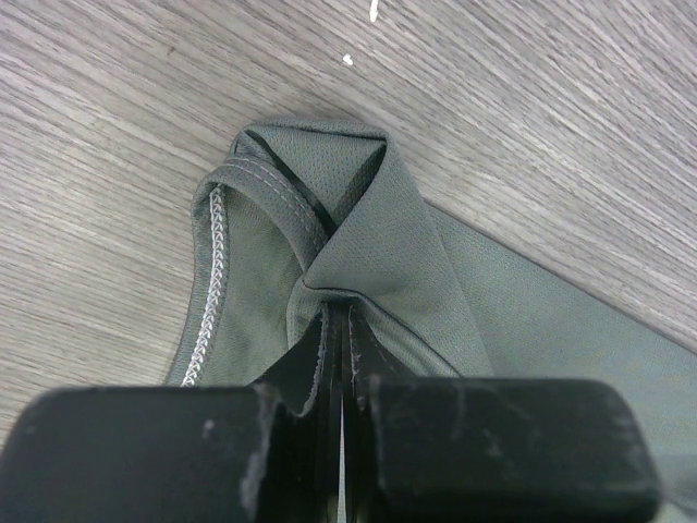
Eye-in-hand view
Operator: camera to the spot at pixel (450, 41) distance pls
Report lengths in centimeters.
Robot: 13.0 cm
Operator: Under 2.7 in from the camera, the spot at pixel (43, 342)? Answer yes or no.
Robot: No
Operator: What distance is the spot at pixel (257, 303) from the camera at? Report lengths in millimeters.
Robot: 150 mm
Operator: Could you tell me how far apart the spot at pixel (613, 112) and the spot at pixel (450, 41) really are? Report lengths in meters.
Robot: 0.065 m
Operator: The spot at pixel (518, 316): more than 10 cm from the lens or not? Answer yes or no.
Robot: Yes
